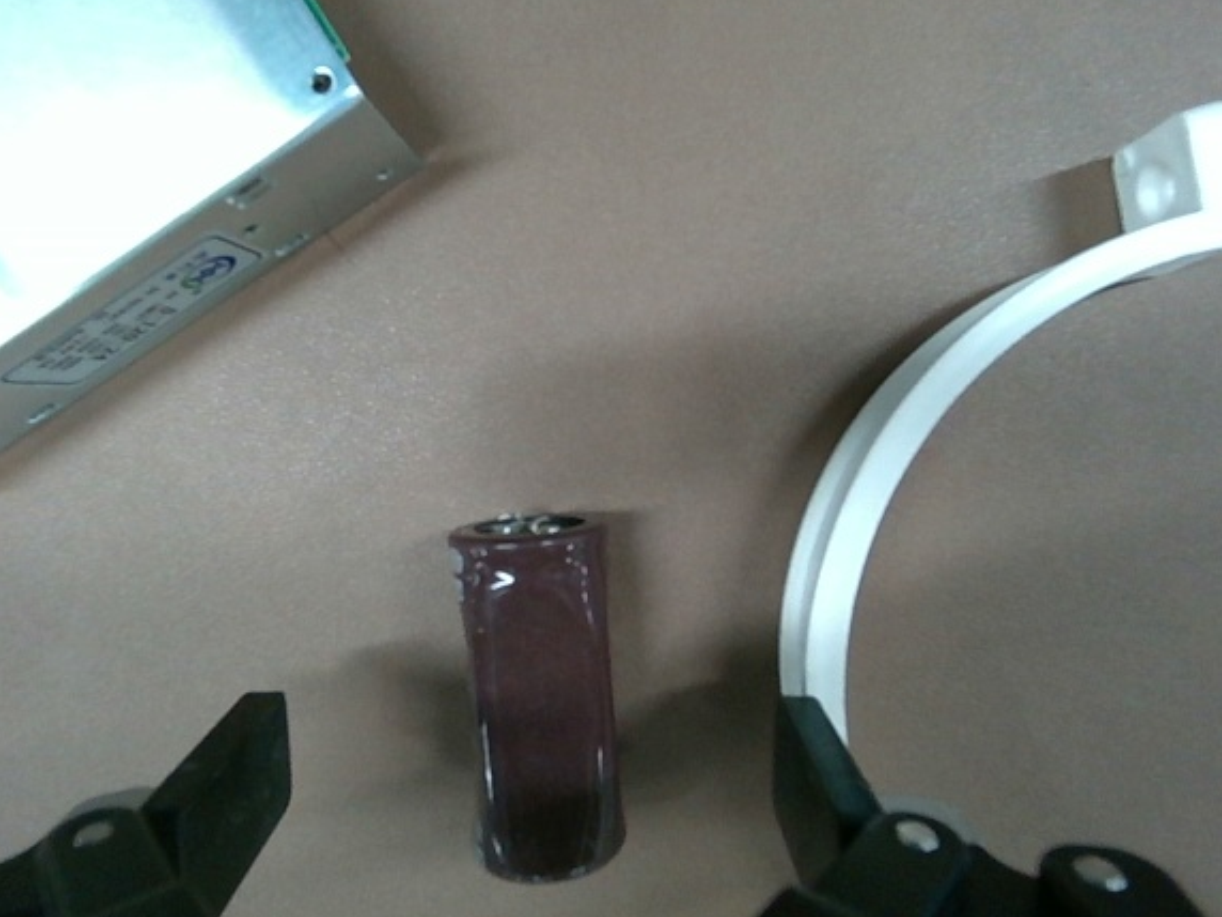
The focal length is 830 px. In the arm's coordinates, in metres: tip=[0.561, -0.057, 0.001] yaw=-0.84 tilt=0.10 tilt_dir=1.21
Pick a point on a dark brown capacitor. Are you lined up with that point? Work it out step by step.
Dark brown capacitor: at (539, 708)
Where the gripper would land: (531, 741)
Error right in the image ≈ 0.003 m
Error up in the image ≈ 0.012 m
Image right, in the arm's axes = (cos(yaw), sin(yaw)) = (cos(-0.84), sin(-0.84)) = (0.667, -0.745)
Image up, in the arm's axes = (-sin(yaw), cos(yaw)) = (0.745, 0.667)
Move = error right · image right + error up · image up = 0.003 · (0.667, -0.745) + 0.012 · (0.745, 0.667) = (0.011, 0.006) m
New position = tip + move = (0.561, -0.057) + (0.011, 0.006) = (0.572, -0.051) m
Distance to move = √(0.011² + 0.006²) = 0.013 m
Lined up (within 0.02 m)? 0.013 < 0.02, so yes
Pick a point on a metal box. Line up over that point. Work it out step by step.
Metal box: at (88, 187)
Where the gripper would land: (531, 741)
Error right in the image ≈ -0.067 m
Error up in the image ≈ 0.103 m
Image right, in the arm's axes = (cos(yaw), sin(yaw)) = (cos(-0.84), sin(-0.84)) = (0.667, -0.745)
Image up, in the arm's axes = (-sin(yaw), cos(yaw)) = (0.745, 0.667)
Move = error right · image right + error up · image up = -0.067 · (0.667, -0.745) + 0.103 · (0.745, 0.667) = (0.032, 0.119) m
New position = tip + move = (0.561, -0.057) + (0.032, 0.119) = (0.593, 0.062) m
Distance to move = √(0.032² + 0.119²) = 0.123 m
Already lined up (within 0.02 m)? 0.123 ≥ 0.02, so no
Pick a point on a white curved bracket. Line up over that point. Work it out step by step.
White curved bracket: at (881, 445)
Where the gripper would land: (531, 741)
Error right in the image ≈ 0.063 m
Error up in the image ≈ 0.057 m
Image right, in the arm's axes = (cos(yaw), sin(yaw)) = (cos(-0.84), sin(-0.84)) = (0.667, -0.745)
Image up, in the arm's axes = (-sin(yaw), cos(yaw)) = (0.745, 0.667)
Move = error right · image right + error up · image up = 0.063 · (0.667, -0.745) + 0.057 · (0.745, 0.667) = (0.084, -0.009) m
New position = tip + move = (0.561, -0.057) + (0.084, -0.009) = (0.645, -0.066) m
Distance to move = √(0.084² + (-0.009)²) = 0.084 m
Already lined up (within 0.02 m)? 0.084 ≥ 0.02, so no
